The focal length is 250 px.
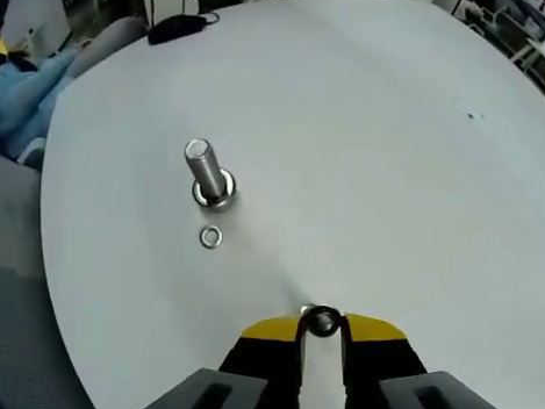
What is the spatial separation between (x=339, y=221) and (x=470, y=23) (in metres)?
4.727

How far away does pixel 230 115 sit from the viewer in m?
0.247

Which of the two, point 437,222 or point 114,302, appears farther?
point 437,222

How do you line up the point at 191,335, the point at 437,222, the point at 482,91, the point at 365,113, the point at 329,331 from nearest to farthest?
the point at 329,331, the point at 191,335, the point at 437,222, the point at 365,113, the point at 482,91

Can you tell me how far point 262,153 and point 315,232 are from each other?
8.8 cm

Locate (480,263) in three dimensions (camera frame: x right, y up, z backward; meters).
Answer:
(0.198, -0.058, -0.170)

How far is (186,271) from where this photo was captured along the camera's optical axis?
0.592 feet

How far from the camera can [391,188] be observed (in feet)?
0.677

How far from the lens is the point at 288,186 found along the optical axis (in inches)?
8.22

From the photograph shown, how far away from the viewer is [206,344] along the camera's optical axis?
157 millimetres

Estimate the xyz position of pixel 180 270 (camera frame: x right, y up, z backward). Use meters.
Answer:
(-0.074, -0.051, -0.181)

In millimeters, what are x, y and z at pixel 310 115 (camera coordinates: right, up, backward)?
(38, 93, -244)

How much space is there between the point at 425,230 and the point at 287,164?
139mm

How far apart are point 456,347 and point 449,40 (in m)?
0.647

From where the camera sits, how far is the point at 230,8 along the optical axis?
0.395 metres

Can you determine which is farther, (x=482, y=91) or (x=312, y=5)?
(x=312, y=5)

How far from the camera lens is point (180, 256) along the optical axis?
186 mm

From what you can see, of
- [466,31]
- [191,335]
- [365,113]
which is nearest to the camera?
[191,335]

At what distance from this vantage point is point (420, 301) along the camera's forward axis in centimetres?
16.2

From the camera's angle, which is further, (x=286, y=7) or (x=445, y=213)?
(x=286, y=7)

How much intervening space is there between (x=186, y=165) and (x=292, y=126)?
0.361ft

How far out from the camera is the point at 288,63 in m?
0.289

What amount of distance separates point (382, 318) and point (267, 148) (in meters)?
0.178
